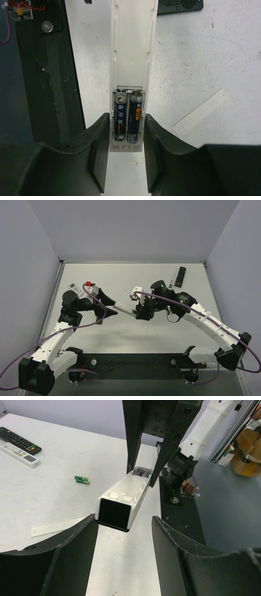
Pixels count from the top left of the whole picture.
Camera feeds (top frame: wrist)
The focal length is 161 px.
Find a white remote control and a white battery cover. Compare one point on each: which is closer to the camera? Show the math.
White remote control: at (134, 45), depth ≈ 10.7 cm
White battery cover: at (201, 112), depth ≈ 37.3 cm
Compare the depths: 10.7 < 37.3
Answer: white remote control
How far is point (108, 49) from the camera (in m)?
0.394
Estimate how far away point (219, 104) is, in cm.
37.1
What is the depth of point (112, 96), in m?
0.121
